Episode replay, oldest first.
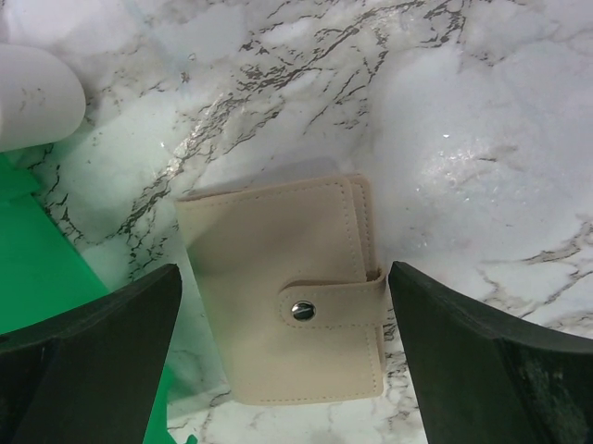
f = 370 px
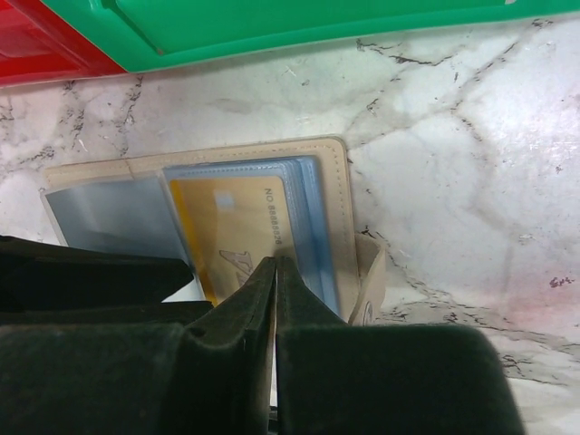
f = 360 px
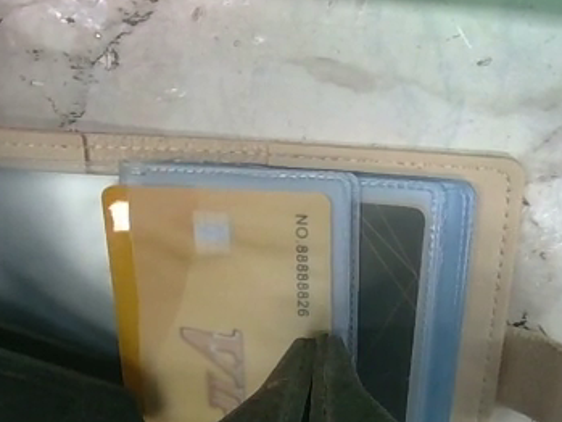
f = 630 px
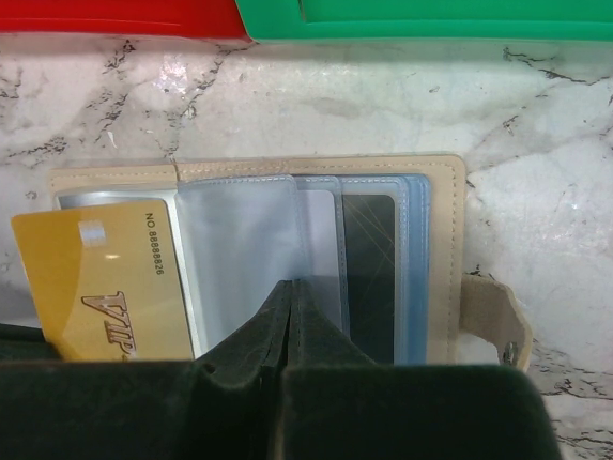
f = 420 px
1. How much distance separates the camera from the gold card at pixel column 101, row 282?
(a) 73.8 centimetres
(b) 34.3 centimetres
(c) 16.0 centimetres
(c) 16.0 centimetres
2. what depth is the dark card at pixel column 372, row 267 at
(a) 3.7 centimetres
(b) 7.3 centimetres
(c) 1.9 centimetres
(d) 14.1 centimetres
(d) 14.1 centimetres
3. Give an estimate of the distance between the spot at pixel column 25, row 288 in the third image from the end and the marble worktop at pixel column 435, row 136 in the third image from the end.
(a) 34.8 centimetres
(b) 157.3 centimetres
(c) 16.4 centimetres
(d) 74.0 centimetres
(c) 16.4 centimetres
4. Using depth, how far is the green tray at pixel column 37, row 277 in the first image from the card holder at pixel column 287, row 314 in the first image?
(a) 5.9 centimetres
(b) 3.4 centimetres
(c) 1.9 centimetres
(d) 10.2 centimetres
(d) 10.2 centimetres
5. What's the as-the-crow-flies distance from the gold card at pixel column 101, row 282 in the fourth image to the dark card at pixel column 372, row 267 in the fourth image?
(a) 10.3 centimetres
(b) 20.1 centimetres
(a) 10.3 centimetres
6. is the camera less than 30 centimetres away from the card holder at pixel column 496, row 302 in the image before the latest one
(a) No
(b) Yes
(b) Yes
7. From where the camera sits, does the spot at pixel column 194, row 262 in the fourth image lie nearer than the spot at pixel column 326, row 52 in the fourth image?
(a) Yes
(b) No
(b) No
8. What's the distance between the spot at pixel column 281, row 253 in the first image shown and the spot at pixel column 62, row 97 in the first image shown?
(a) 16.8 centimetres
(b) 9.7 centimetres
(b) 9.7 centimetres
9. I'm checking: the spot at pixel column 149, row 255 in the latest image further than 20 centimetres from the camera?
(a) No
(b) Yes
(a) No
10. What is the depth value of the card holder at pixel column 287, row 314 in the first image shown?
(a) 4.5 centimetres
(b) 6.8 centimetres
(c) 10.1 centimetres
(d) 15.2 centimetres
(d) 15.2 centimetres
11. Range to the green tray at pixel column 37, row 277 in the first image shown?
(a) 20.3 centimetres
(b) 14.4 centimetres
(b) 14.4 centimetres
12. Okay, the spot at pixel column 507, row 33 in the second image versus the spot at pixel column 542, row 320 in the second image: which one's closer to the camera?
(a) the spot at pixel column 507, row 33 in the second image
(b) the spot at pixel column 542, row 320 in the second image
(a) the spot at pixel column 507, row 33 in the second image
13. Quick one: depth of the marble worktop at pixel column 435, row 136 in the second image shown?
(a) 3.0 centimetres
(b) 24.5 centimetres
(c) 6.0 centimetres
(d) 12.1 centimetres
(d) 12.1 centimetres
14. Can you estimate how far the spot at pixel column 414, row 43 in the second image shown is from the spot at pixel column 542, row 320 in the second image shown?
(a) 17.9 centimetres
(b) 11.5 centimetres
(b) 11.5 centimetres
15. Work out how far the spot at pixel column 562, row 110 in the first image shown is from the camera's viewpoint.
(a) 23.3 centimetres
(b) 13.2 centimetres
(b) 13.2 centimetres
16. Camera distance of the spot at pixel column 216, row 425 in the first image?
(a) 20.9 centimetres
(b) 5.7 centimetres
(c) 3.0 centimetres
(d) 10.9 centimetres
(a) 20.9 centimetres
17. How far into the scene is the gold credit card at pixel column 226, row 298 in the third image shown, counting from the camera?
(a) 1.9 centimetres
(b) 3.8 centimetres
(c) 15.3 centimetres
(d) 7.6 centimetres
(c) 15.3 centimetres
